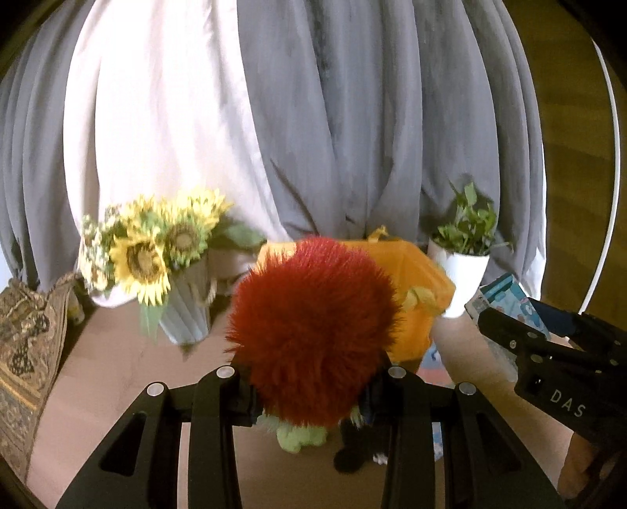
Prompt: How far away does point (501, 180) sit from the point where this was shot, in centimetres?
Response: About 38.9 cm

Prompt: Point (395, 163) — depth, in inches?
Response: About 15.9 in

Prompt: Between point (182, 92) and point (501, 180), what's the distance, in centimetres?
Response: About 68.2 cm

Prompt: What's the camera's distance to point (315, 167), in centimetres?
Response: About 42.0 cm

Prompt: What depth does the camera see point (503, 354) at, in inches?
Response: About 3.9 in

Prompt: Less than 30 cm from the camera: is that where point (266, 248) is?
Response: No

